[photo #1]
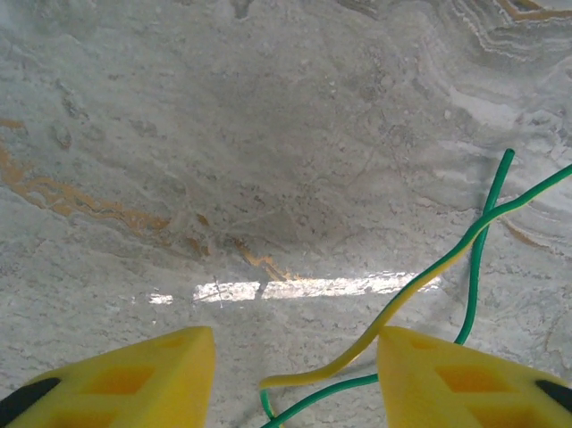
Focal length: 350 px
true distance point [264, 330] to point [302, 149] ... 67 mm
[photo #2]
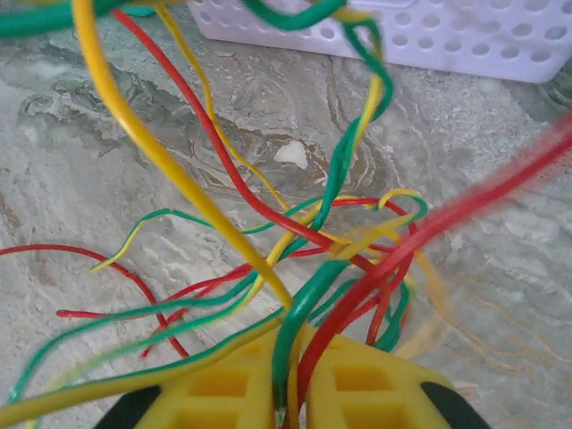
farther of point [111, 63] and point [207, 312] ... point [111, 63]
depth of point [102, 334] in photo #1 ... 120 mm
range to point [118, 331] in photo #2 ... 189 mm
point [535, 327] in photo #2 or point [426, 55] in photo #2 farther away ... point [426, 55] in photo #2
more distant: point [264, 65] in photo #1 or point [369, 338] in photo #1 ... point [369, 338] in photo #1
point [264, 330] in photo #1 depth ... 129 mm
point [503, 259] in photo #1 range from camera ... 136 mm
